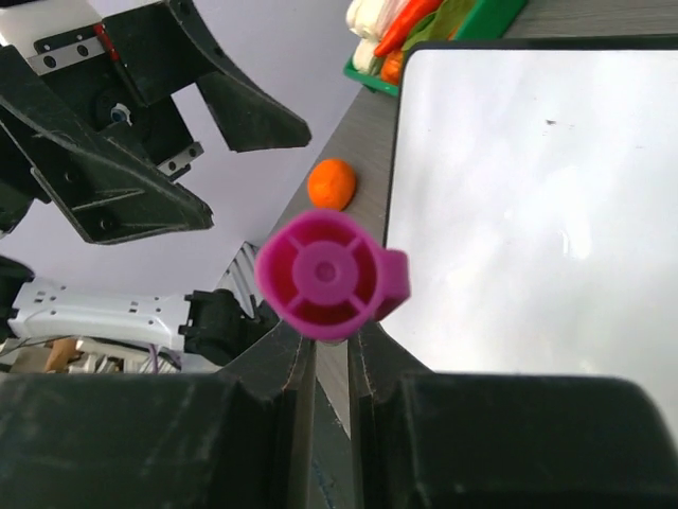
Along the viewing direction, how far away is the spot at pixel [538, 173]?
22.2cm

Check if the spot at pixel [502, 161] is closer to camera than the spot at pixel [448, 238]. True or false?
true

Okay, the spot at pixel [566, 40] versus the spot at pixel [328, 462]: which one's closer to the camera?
the spot at pixel [566, 40]

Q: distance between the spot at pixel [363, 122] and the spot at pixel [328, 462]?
51.6cm

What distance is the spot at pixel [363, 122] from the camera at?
69.9cm

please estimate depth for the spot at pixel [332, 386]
51.0cm

